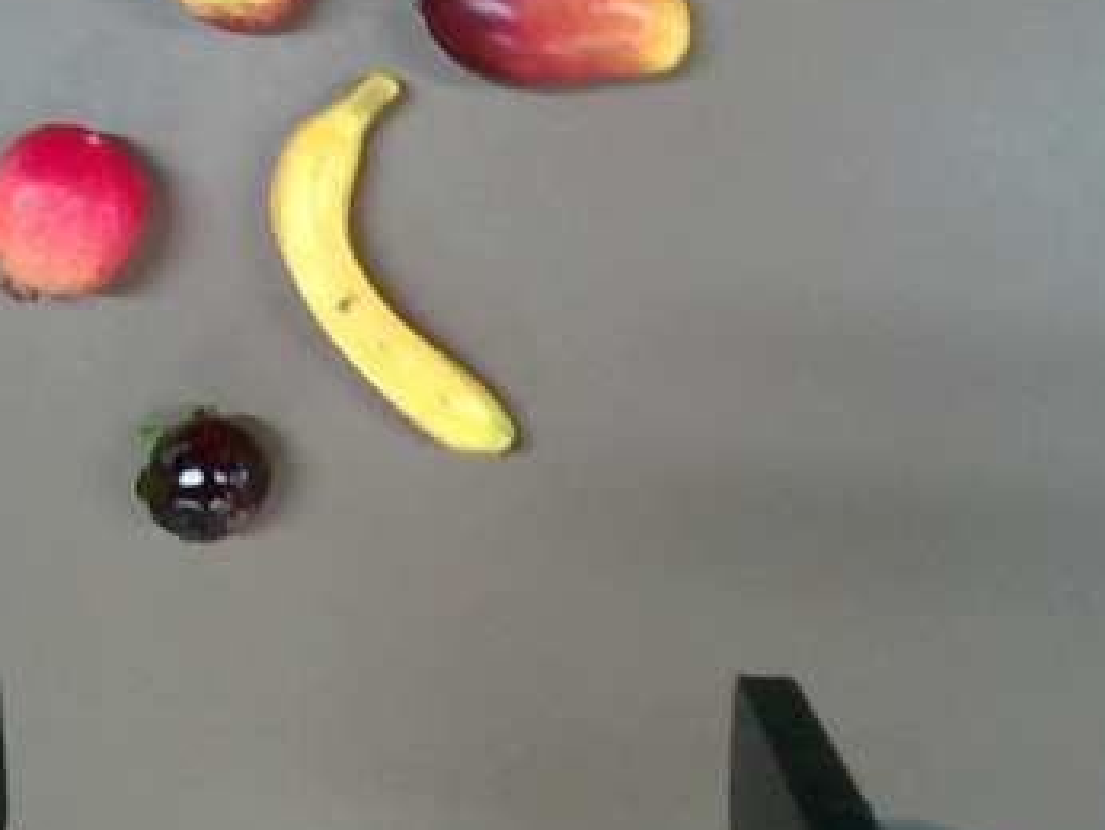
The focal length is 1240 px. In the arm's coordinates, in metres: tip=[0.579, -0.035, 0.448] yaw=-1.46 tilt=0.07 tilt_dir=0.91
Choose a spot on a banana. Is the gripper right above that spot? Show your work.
Banana: at (416, 378)
Where the gripper would land: (469, 357)
Gap right in the picture ~ -0.024 m
Gap up in the picture ~ -0.005 m
Picture right, in the arm's axes = (cos(yaw), sin(yaw)) = (cos(-1.46), sin(-1.46)) = (0.111, -0.994)
Picture up, in the arm's axes = (-sin(yaw), cos(yaw)) = (0.994, 0.111)
Move = gap right * picture right + gap up * picture up = -0.024 * (0.111, -0.994) + (-0.005) * (0.994, 0.111) = (-0.008, 0.023) m
Target = tip + move = (0.579, -0.035) + (-0.008, 0.023) = (0.571, -0.012) m
Length of the move = sqrt((-0.008)**2 + 0.023**2) = 0.024 m
Lined up (within 0.02 m)? 0.024 >= 0.02, so no
